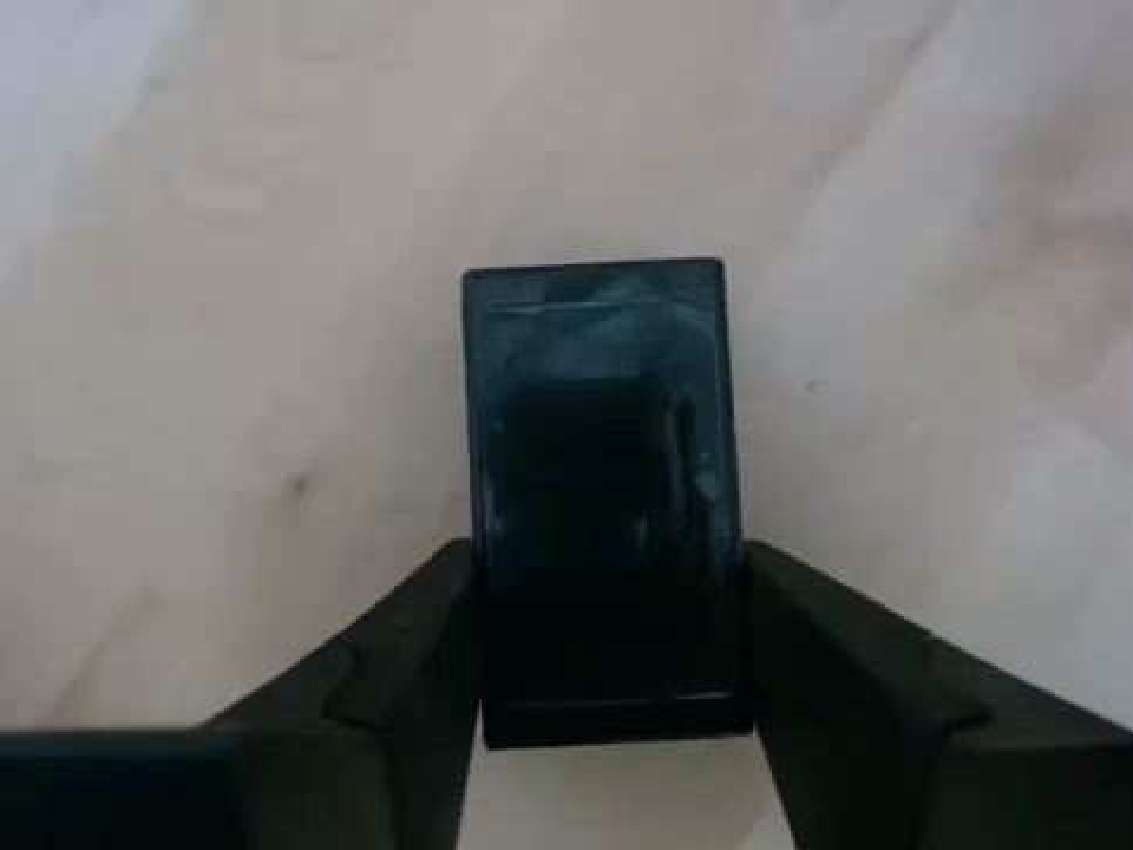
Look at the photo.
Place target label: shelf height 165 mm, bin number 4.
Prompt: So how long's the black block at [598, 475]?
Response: 0.06 m

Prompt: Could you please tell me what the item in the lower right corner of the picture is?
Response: It is one of the gripper's fingers.

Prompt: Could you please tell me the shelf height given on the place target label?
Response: The shelf height given is 165 mm.

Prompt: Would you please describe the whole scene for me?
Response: A dark, glossy rectangular object sits between the two black fingers of a gripper, which reach in from the lower left and lower right. Behind it is a pale surface with soft beige, grey and pinkish streaks and a few small dark specks. The picture is somewhat dim and blurry.

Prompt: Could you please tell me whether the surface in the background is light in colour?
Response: Yes, it is.

